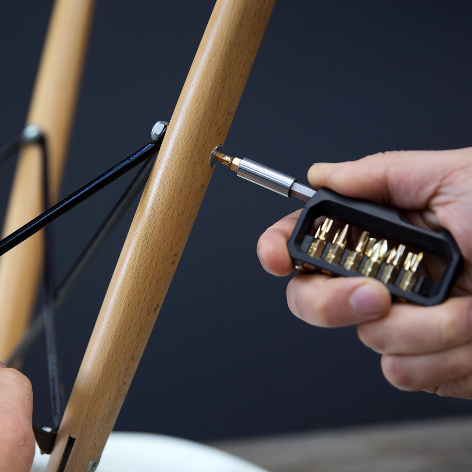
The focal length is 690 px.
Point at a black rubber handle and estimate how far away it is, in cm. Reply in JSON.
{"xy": [381, 228], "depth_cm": 38.0}
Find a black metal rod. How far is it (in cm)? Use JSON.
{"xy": [85, 259], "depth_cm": 46.6}
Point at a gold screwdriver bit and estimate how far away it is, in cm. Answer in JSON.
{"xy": [337, 246], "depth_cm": 38.1}
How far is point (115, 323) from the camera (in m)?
0.392
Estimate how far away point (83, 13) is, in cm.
52.5
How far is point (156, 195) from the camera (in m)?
0.386
